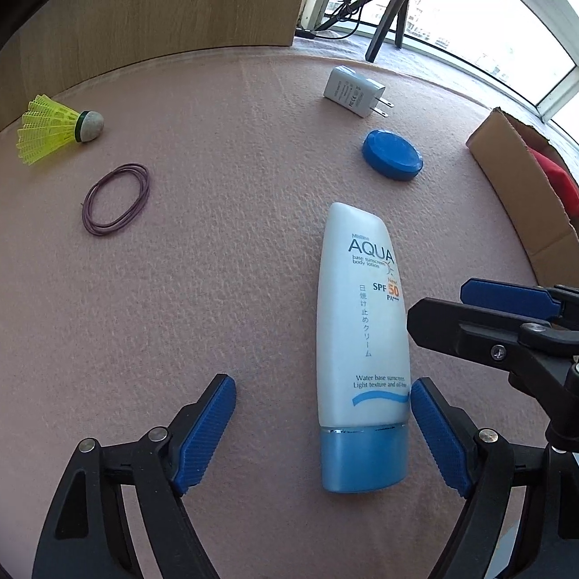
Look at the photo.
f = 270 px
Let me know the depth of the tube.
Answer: 11.1 cm.
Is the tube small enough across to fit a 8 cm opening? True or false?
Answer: True.
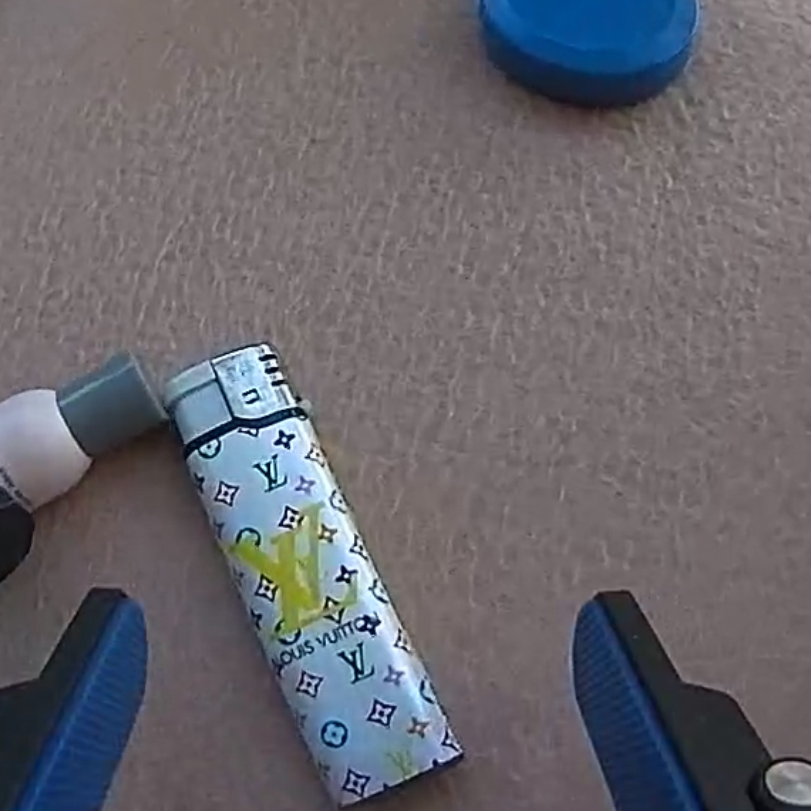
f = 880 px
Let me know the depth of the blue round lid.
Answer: 17.3 cm.
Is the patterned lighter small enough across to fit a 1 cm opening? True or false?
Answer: False.
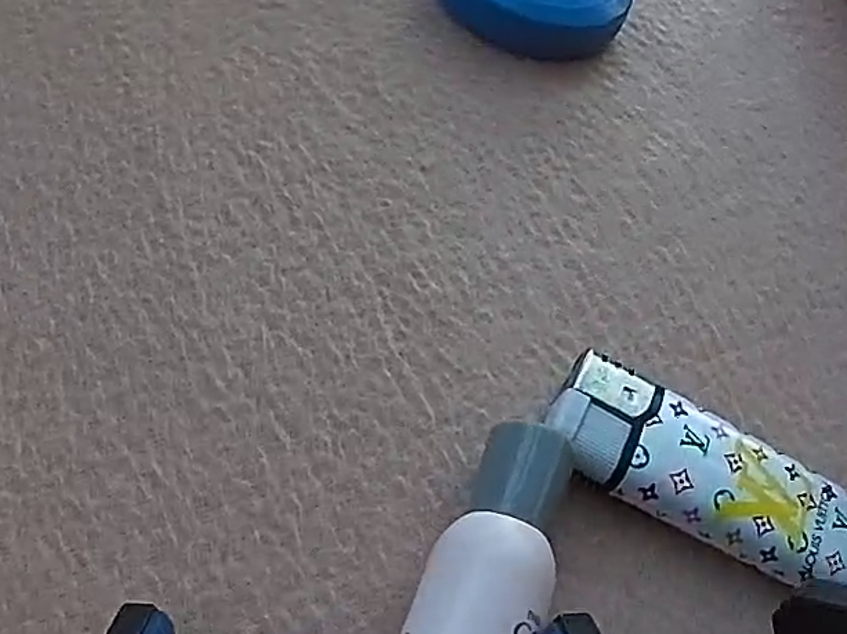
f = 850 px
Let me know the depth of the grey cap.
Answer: 13.1 cm.
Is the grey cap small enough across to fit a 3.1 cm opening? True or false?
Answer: True.
